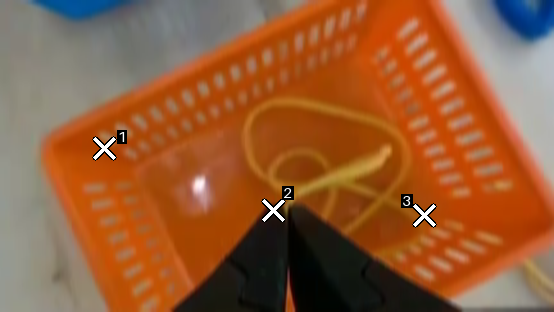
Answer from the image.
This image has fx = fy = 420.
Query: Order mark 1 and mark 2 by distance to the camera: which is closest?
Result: Mark 2.
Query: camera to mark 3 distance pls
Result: 20 cm.
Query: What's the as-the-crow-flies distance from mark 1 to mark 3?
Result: 14 cm.
